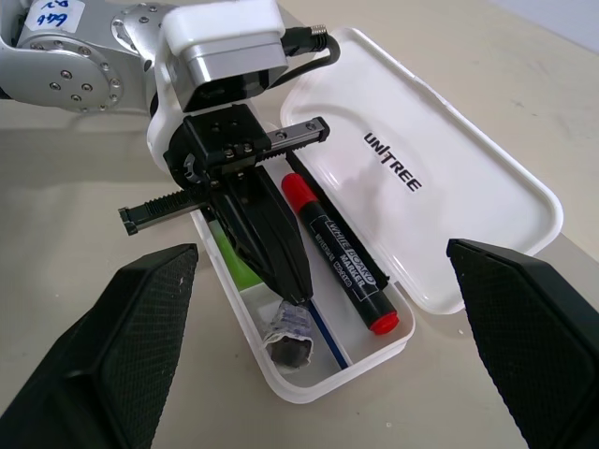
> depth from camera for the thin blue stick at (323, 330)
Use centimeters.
20.4 cm
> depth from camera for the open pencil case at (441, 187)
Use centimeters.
20.9 cm
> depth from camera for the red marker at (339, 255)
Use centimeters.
22.2 cm
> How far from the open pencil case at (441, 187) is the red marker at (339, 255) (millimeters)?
70 mm
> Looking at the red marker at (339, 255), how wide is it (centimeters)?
1.6 cm
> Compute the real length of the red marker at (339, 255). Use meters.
0.124 m
